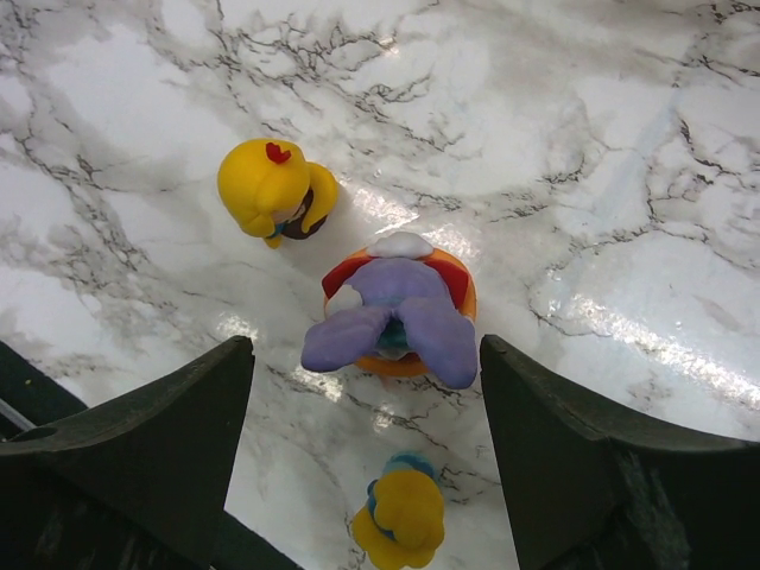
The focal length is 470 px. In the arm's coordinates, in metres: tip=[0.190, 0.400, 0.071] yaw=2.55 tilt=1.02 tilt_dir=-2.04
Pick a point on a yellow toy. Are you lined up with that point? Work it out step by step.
Yellow toy: at (278, 195)
Spot straight below the gripper: (364, 349)
Gap right in the picture ≈ -0.030 m
Gap up in the picture ≈ 0.053 m
Picture right, in the arm's axes = (cos(yaw), sin(yaw)) = (cos(2.55), sin(2.55)) = (-0.830, 0.558)
Picture up, in the arm's axes = (-sin(yaw), cos(yaw)) = (-0.558, -0.830)
Move = gap right · picture right + gap up · picture up = -0.030 · (-0.830, 0.558) + 0.053 · (-0.558, -0.830) = (-0.005, -0.061) m
New position = tip + move = (0.190, 0.400) + (-0.005, -0.061) = (0.185, 0.339) m
Length of the move = √((-0.005)² + (-0.061)²) = 0.061 m
Lined up (within 0.02 m)? 0.061 ≥ 0.02, so no
